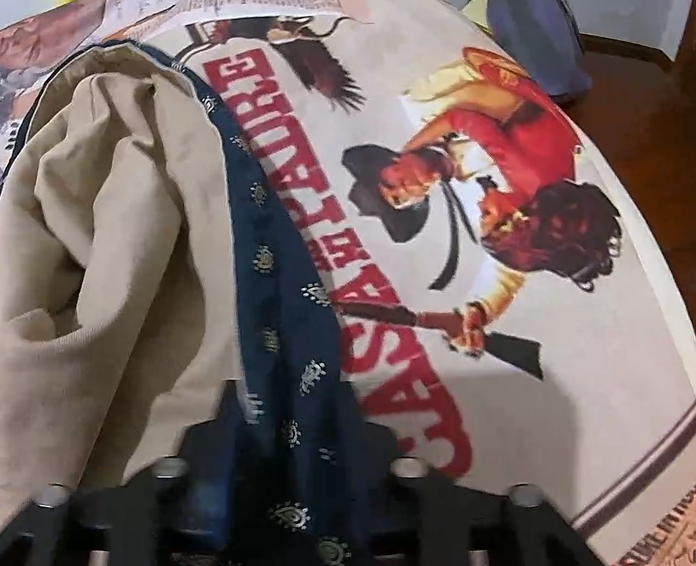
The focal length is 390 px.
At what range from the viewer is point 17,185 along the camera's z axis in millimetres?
123

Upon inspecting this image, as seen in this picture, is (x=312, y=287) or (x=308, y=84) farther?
(x=308, y=84)

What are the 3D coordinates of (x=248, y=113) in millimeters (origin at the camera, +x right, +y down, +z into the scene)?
(-52, -94, 194)

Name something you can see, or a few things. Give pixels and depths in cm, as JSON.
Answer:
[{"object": "blue-grey bag", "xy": [536, 26], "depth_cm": 80.5}]

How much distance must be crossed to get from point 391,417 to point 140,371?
0.292ft

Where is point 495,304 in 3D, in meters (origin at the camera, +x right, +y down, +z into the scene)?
(0.066, 0.009, 0.166)

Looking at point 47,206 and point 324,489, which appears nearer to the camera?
point 324,489

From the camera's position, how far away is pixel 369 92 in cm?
20.9

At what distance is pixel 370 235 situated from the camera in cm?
18.6

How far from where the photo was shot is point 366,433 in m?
0.10

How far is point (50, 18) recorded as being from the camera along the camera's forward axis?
269mm

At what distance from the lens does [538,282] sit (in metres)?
0.17

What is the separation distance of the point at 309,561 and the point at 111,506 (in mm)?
54

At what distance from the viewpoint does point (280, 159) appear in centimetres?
19.5

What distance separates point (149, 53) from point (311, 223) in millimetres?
124

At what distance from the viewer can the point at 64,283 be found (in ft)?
0.42

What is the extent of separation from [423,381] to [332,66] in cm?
18.4

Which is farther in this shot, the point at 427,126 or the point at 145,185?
the point at 427,126
